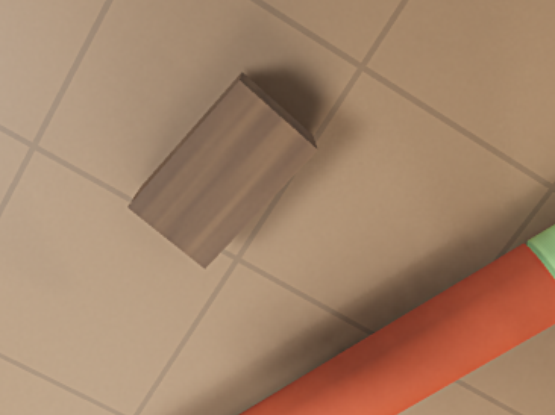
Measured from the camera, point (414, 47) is 11.4 cm away.
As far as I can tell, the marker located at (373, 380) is 12.0 cm from the camera.
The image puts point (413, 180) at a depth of 12.2 cm.
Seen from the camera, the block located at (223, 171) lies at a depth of 10.9 cm.
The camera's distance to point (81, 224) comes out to 12.4 cm.
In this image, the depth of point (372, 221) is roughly 12.5 cm.
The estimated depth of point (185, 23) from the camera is 11.1 cm.
